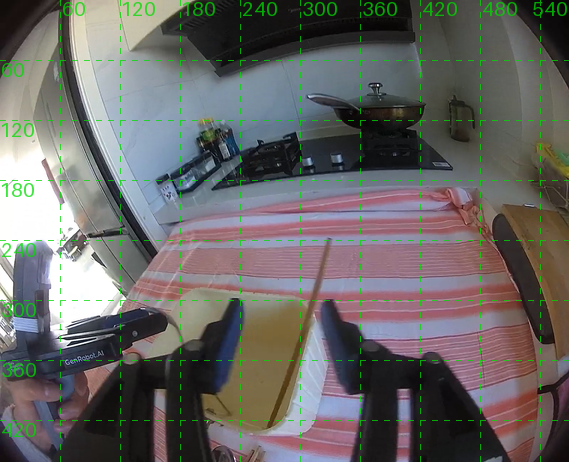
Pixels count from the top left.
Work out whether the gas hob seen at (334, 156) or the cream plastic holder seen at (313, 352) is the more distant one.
The gas hob

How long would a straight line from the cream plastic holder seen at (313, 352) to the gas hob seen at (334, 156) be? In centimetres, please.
54.1 cm

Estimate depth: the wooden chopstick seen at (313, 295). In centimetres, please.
33.7 cm

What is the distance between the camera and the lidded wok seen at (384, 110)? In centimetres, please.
45.5 cm

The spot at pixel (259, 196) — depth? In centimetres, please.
55.2 cm

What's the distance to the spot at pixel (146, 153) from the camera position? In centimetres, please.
67.6 cm

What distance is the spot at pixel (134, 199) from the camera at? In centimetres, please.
64.6 cm

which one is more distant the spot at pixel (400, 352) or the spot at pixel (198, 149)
The spot at pixel (198, 149)

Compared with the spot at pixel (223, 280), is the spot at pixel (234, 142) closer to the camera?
No

